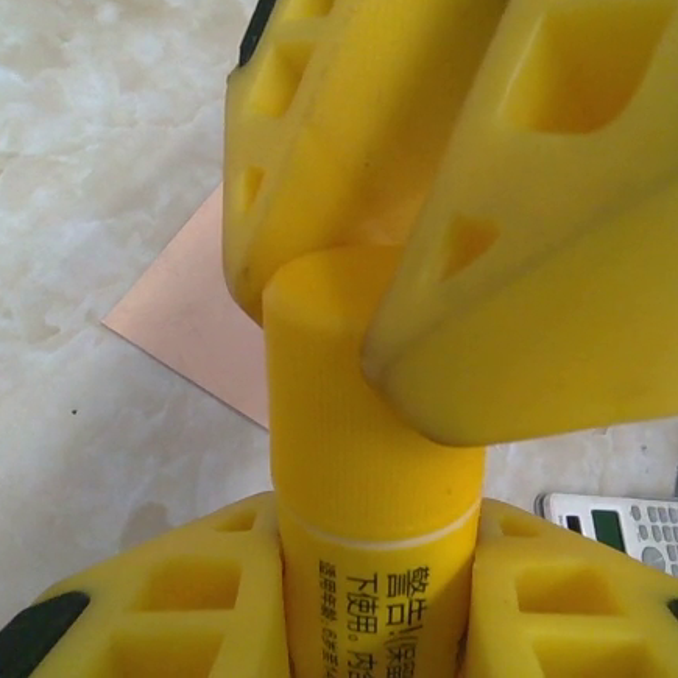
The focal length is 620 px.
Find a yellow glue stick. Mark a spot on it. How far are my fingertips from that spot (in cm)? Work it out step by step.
Where the fingertips would meet: at (376, 532), depth ≈ 9.4 cm
Yellow glue stick: at (376, 499), depth ≈ 6.4 cm
Ahead = object depth − fingertip depth = 6.4 − 9.4 = -3.0 cm
Right of the fingertips ≈ 0.0 cm
Down from the fingertips ≈ -1.4 cm
Distance = √(ahead² + right² + down²) = √((-3.0)² + 0.0² + (-1.4)²) = 3.3 cm
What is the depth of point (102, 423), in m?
0.28
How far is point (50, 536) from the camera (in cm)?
25.5
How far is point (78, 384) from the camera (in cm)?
28.3
